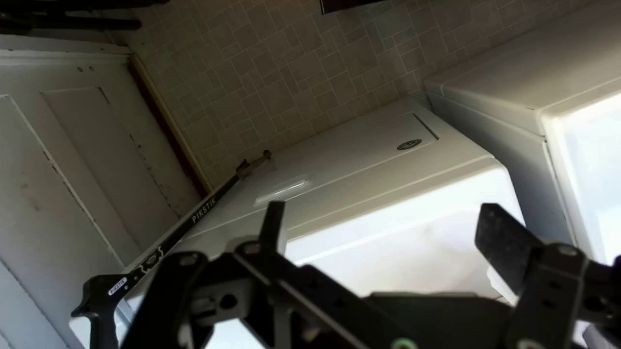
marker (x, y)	No marker in this image
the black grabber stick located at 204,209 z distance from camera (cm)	91.5
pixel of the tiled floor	291,77
